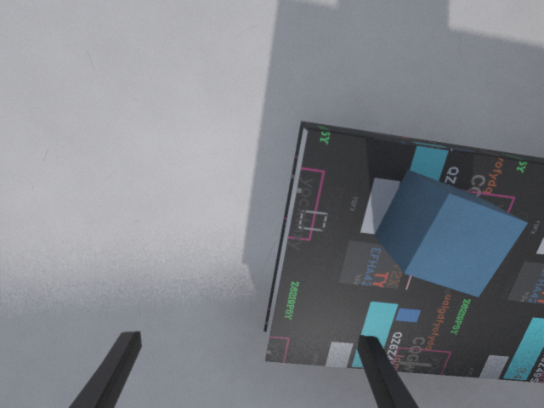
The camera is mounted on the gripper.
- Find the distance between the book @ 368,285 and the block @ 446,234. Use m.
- About 0.064 m
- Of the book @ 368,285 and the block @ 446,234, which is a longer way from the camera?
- The book
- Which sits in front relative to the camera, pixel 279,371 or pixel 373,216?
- Pixel 373,216
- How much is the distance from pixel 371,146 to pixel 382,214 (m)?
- About 0.037 m
